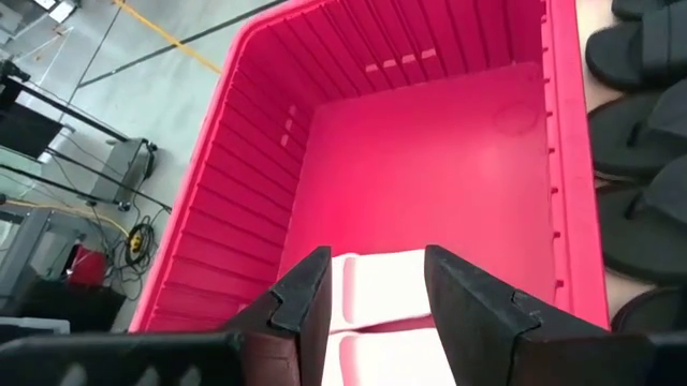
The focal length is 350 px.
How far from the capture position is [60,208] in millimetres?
2490

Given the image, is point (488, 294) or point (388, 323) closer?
point (488, 294)

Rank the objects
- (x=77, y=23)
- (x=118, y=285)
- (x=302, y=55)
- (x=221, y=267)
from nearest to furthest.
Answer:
(x=221, y=267)
(x=302, y=55)
(x=118, y=285)
(x=77, y=23)

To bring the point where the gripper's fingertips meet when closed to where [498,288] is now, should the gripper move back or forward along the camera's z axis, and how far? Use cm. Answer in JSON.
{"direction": "back", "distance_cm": 3.6}

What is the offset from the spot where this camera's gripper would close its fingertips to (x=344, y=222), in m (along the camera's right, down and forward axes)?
(-0.014, 0.021, 0.430)

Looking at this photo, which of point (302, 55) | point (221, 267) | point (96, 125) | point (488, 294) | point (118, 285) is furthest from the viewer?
point (96, 125)

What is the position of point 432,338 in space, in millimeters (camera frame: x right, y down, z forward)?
(97, 160, 392)

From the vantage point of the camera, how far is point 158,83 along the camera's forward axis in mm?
3241

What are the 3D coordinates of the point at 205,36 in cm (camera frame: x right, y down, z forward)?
(-128.1, -145.5, 313.6)

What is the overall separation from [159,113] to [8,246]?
142.5 centimetres

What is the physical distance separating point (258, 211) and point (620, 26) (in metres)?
0.549

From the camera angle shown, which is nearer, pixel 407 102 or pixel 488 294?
pixel 488 294

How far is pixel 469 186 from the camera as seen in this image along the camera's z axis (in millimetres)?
465

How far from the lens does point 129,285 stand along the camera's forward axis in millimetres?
2227

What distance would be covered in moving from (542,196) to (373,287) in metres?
0.235

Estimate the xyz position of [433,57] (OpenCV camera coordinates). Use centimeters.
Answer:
(12.8, -20.6, 51.0)

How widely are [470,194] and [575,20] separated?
0.766 ft

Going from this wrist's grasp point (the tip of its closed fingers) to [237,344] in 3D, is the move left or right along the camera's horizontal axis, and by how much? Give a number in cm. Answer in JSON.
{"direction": "left", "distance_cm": 2.1}

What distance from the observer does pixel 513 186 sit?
43.6cm

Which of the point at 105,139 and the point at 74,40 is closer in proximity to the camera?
the point at 105,139

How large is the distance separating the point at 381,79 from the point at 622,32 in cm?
32.5

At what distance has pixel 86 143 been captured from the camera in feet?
10.730

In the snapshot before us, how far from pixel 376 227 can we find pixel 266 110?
25.5cm

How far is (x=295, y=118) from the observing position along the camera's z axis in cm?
61.8

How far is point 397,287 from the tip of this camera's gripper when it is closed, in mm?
337

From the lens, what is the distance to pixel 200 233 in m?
0.439

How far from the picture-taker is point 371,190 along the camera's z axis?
53.8 centimetres
